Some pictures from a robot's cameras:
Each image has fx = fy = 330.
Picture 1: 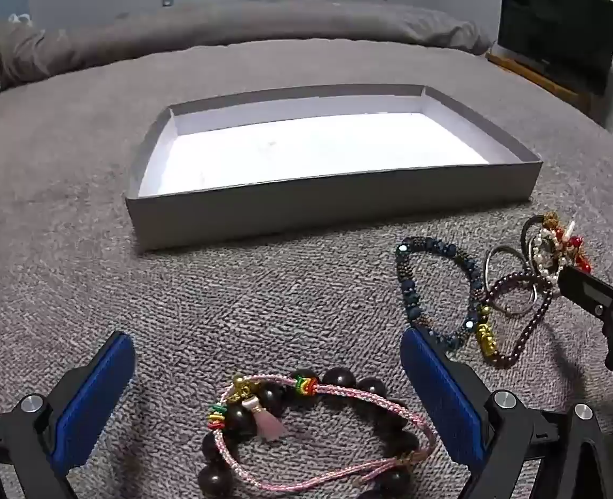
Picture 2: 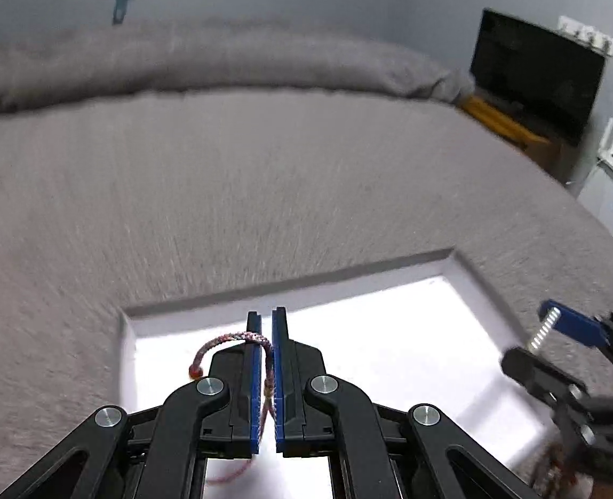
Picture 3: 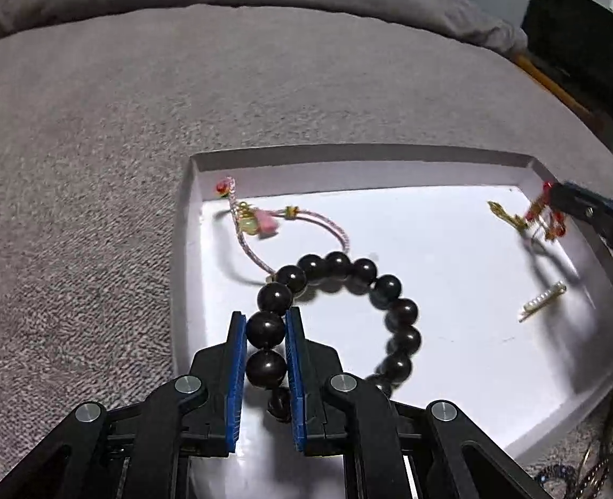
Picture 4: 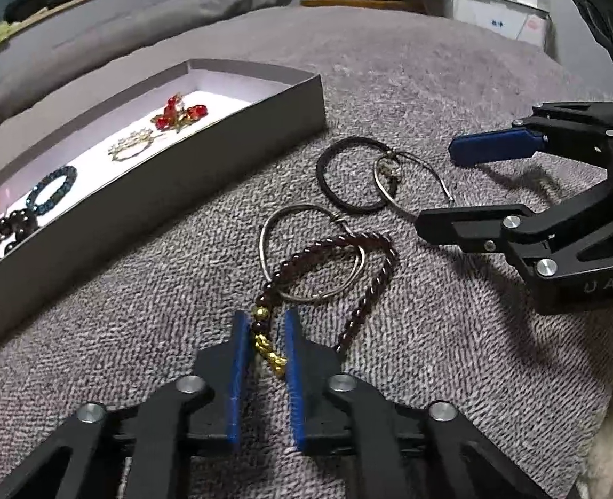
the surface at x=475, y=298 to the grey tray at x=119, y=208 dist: 15.9 cm
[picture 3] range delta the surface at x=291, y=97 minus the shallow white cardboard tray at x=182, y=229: 14.9 cm
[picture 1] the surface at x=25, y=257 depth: 16.2 cm
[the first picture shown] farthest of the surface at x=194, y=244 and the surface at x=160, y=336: the surface at x=194, y=244
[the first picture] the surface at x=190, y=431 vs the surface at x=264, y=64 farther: the surface at x=264, y=64
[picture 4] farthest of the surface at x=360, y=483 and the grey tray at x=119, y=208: the grey tray at x=119, y=208
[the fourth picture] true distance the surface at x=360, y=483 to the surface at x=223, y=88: 29.3 cm
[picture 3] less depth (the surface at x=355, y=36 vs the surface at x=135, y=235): the surface at x=135, y=235
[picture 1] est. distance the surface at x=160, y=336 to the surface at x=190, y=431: 4.5 cm
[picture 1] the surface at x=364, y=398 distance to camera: 11.8 cm
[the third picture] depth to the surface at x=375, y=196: 21.7 cm
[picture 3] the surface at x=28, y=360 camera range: 11.0 cm
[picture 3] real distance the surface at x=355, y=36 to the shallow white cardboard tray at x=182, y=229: 50.5 cm
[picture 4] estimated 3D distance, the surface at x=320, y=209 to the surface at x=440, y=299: 6.8 cm
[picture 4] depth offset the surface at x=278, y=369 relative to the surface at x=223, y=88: -15.1 cm
